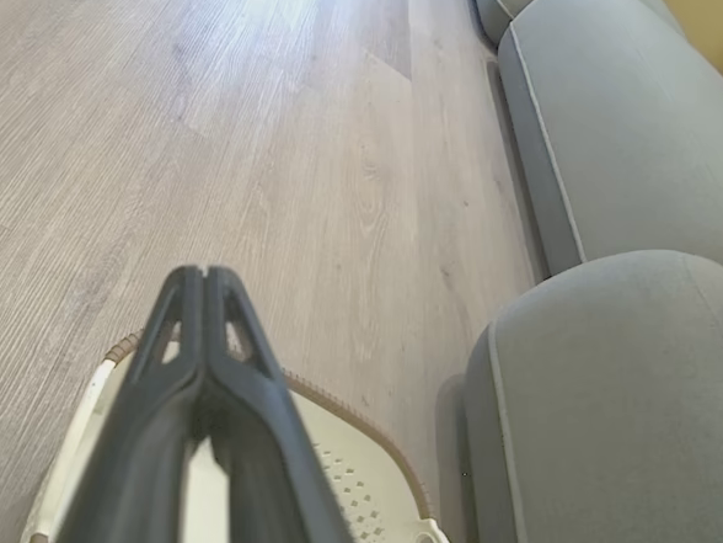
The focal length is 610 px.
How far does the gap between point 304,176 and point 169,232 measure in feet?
0.988

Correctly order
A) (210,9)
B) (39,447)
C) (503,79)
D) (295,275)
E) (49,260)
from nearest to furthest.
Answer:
(39,447), (49,260), (295,275), (210,9), (503,79)

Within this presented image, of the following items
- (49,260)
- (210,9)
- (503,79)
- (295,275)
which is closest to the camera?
(49,260)

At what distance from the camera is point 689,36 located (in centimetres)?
208.0

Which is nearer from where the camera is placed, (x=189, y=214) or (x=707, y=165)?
(x=189, y=214)

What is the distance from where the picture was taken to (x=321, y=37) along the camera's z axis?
1.256 metres

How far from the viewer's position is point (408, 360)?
861mm

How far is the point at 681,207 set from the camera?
1027 millimetres

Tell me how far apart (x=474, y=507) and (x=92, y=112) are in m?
0.676

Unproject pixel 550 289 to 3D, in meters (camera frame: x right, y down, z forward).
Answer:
(0.212, 0.019, 0.773)

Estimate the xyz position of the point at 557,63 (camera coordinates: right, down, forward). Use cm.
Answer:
(44.3, -48.4, 147.8)

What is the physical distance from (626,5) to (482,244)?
79.0 centimetres

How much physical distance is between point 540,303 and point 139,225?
0.475 m

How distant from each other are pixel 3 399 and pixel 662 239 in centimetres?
93.6

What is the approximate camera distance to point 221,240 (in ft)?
2.445

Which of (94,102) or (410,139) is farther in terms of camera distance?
(410,139)

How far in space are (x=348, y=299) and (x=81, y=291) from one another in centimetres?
37.8

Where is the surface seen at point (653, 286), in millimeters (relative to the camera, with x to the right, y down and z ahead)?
(284, 12, 682)

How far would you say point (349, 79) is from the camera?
1.231 m

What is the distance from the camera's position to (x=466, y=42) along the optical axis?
1.820 metres

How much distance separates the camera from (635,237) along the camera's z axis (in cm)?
106.1

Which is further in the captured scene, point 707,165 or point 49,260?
point 707,165

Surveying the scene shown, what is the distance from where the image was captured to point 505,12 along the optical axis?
1.844m
